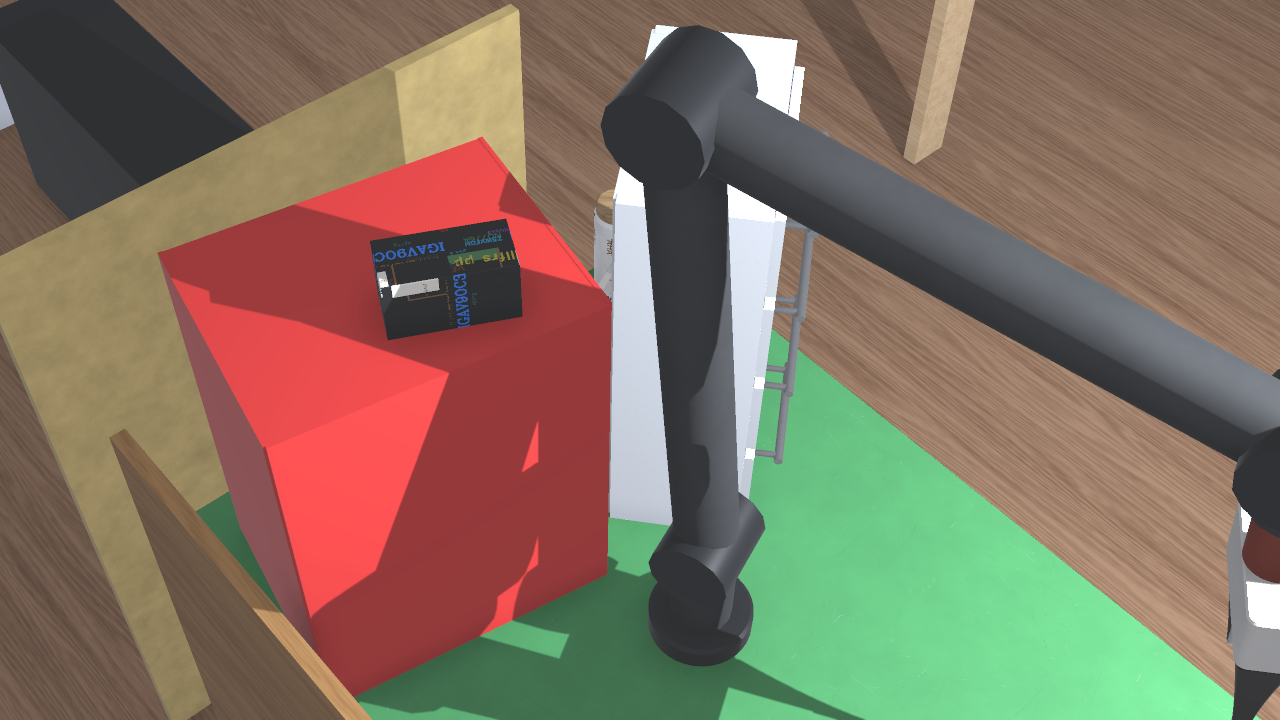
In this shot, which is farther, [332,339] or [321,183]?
[321,183]

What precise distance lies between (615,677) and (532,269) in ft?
1.715

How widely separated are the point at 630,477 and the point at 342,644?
1.311 feet

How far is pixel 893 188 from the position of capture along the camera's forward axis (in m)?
1.219

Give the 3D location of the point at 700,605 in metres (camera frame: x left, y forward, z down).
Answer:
(-0.067, 1.694, 0.271)

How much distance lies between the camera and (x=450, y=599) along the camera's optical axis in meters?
1.714

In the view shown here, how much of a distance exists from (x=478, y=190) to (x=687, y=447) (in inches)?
13.75

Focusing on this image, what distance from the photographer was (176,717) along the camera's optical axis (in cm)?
272.6

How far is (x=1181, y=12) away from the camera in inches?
165.90

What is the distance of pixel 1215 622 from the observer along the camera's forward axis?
2.941 metres

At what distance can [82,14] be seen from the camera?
10.817 feet

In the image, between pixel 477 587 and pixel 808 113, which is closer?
pixel 477 587

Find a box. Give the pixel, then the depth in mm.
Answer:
(447, 278), 1422 mm

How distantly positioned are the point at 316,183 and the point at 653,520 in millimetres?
703

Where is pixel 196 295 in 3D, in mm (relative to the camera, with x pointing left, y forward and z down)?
(432, 1496, -63)

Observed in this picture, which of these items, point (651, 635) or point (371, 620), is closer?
point (371, 620)

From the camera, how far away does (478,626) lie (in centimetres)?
178.6

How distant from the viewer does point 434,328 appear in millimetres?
1467
